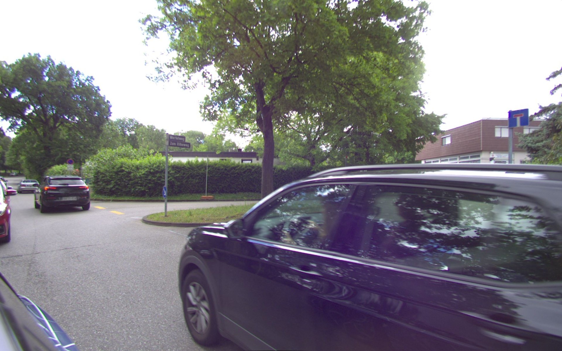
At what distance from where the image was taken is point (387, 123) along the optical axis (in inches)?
539

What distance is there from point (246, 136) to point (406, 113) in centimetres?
1579

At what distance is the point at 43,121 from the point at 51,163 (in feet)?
23.0

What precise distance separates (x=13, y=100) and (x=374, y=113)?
4697cm

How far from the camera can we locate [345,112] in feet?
51.4

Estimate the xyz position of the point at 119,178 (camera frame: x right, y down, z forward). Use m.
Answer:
(-11.05, 0.27, 20.56)

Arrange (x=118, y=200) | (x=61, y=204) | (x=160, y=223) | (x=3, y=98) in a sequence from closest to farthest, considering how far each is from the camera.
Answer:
(x=160, y=223) → (x=61, y=204) → (x=118, y=200) → (x=3, y=98)

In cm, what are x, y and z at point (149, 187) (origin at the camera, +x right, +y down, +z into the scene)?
(-878, 84, 2018)

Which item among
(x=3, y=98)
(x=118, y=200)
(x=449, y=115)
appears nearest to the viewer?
(x=118, y=200)

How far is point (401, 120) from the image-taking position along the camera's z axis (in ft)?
76.2

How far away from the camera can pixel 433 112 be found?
98.2 feet

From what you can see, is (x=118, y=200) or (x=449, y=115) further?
(x=449, y=115)

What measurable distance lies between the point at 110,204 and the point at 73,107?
3214 cm

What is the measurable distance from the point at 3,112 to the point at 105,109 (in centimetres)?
1167

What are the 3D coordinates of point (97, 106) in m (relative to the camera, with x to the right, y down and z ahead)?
(-26.57, -9.76, 43.32)

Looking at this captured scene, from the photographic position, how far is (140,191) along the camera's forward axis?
66.3 ft

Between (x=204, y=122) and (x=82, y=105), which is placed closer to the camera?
(x=204, y=122)

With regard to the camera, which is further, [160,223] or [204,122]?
[204,122]

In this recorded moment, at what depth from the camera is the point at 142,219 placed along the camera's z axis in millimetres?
10652

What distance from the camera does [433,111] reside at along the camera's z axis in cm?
2968

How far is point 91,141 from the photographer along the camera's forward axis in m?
41.8

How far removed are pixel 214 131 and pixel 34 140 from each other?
31.7 m

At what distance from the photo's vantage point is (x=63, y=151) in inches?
1596
